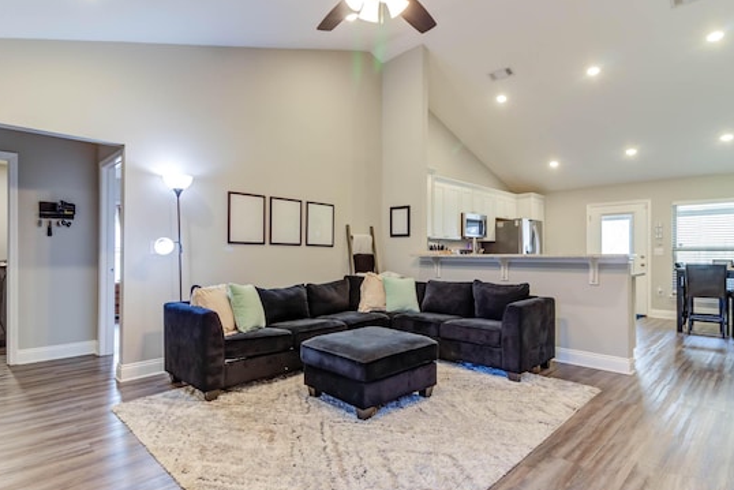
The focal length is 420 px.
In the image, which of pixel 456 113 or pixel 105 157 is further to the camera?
pixel 456 113

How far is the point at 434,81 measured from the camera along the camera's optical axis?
6.17 meters

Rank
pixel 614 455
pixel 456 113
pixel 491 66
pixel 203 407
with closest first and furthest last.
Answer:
1. pixel 614 455
2. pixel 203 407
3. pixel 491 66
4. pixel 456 113

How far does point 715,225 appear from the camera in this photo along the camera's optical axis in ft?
23.2

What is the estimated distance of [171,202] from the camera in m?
4.08

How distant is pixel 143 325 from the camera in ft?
12.8

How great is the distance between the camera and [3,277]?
4.82m

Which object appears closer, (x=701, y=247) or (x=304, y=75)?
(x=304, y=75)

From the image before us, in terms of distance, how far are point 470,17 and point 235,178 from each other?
3.19 meters

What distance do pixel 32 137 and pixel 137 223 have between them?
1703mm

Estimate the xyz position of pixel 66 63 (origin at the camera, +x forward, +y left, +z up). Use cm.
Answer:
(344, 243, 146)

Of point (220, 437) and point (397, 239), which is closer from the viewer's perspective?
point (220, 437)

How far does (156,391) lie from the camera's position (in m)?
3.45

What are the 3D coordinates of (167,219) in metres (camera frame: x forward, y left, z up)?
(4.05, 1.92, 0.24)

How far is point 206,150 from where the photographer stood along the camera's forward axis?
432 centimetres

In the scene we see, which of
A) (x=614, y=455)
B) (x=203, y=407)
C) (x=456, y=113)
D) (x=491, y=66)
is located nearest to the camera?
(x=614, y=455)

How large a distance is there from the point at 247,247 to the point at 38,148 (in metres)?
2.35

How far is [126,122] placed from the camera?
149 inches

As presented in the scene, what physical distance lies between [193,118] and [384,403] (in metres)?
3.27

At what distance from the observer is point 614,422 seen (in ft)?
9.30

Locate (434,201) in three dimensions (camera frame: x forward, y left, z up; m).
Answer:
(6.46, -1.02, 0.66)

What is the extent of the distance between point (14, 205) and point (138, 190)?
1.51 m

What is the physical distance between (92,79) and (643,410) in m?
5.06
